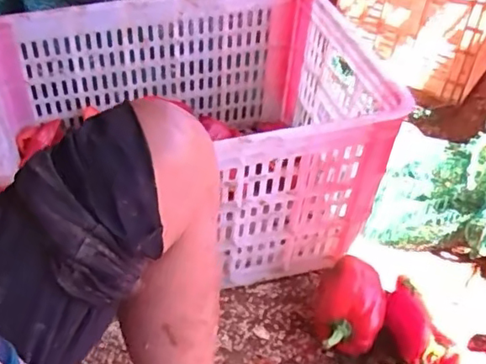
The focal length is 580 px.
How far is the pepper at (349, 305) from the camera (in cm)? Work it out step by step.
Edges: (350, 255), (351, 356)
Actual size ≈ 13.4 cm
Size in the image = √((351 − 350)² + (356 − 255)²) = 101 px
Depth = focal length × actual size / size in the image = 580 × 13.4 / 101 = 77.0 cm
